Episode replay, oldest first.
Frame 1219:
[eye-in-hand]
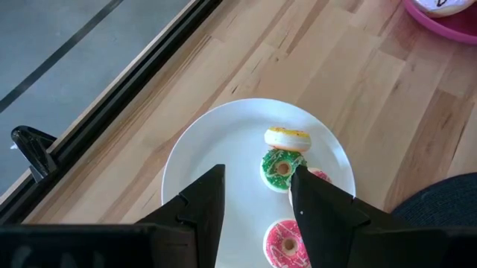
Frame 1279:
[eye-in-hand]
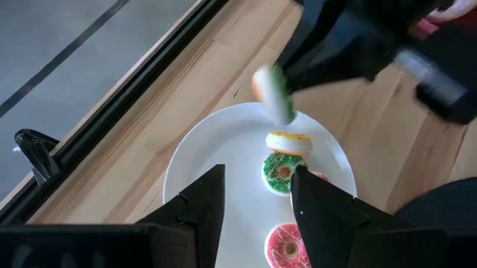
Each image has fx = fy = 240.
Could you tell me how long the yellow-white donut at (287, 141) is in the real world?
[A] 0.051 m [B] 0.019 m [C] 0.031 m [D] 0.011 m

[A]

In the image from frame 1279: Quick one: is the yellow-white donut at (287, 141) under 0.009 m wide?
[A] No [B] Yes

[A]

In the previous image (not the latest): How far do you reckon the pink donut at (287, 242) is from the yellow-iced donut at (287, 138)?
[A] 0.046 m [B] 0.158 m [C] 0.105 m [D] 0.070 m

[C]

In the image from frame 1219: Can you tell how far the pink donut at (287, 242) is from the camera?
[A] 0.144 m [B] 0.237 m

[B]

